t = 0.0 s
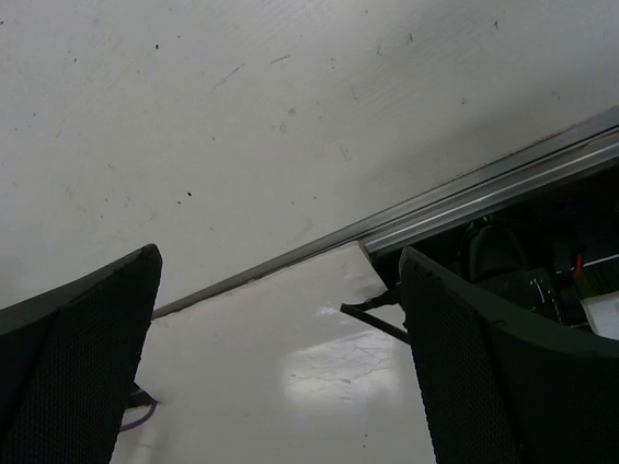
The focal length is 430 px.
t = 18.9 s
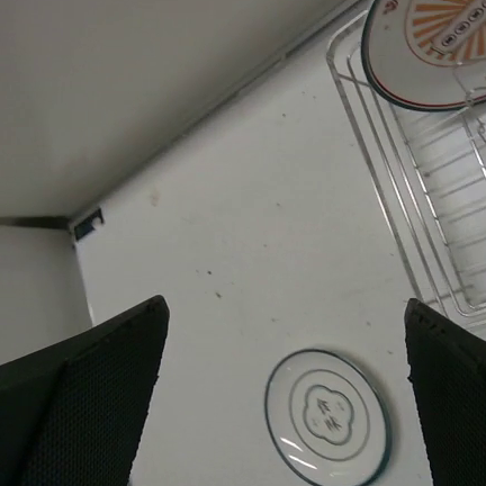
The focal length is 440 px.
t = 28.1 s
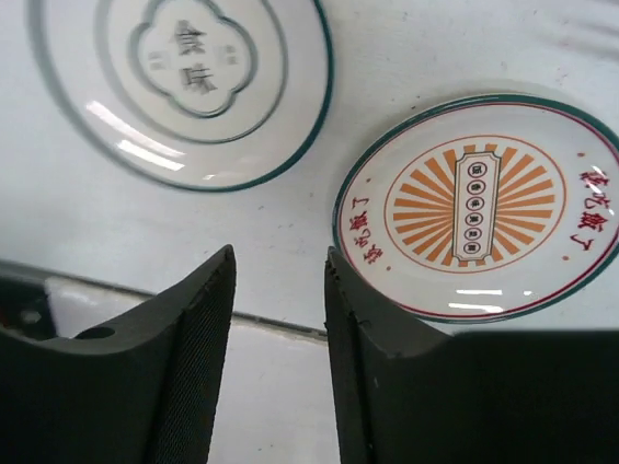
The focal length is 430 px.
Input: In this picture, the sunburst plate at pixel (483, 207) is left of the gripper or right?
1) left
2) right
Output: 2
